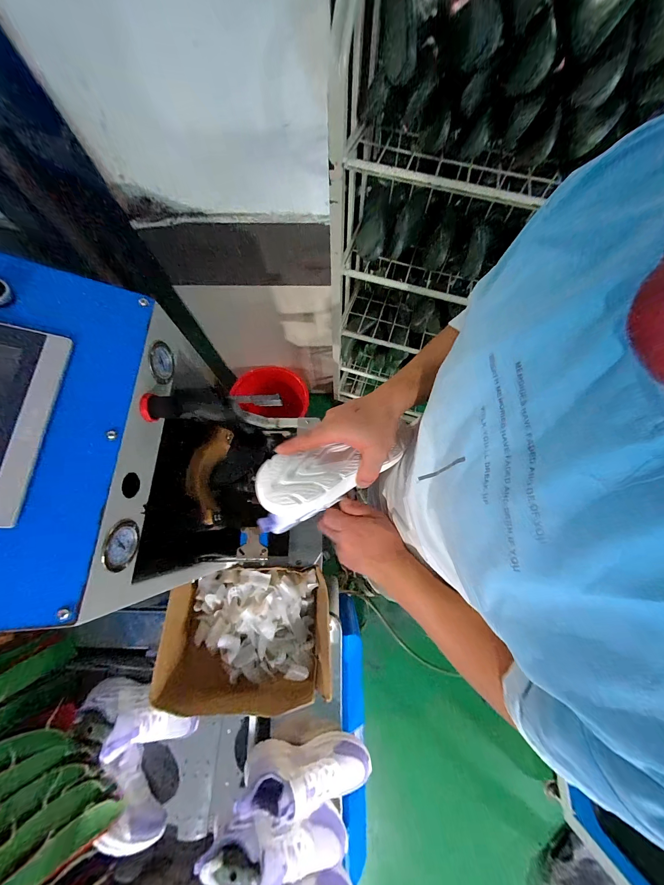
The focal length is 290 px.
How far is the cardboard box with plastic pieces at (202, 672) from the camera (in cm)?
63.4
